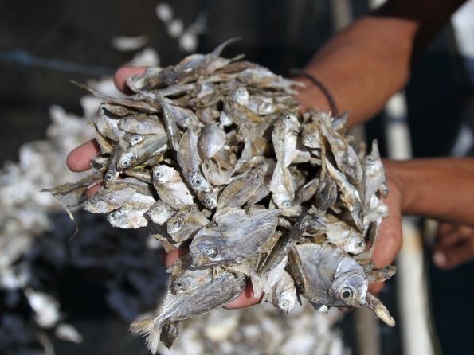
Query: How much does the small silver fish at column 189, row 305 measure along its longest side? Tell me briefly.
Result: Approximately 7.6 centimeters.
Query: Let me check the distance from the pile of dried fish at column 237, row 189 to the black beaded bracelet at column 320, row 87. Tell me briefly.
Result: It comes to 17.5 centimeters.
Query: the pile of dried fish at column 237, row 189 how wide
Tell me briefly.
Result: 22.9 centimeters
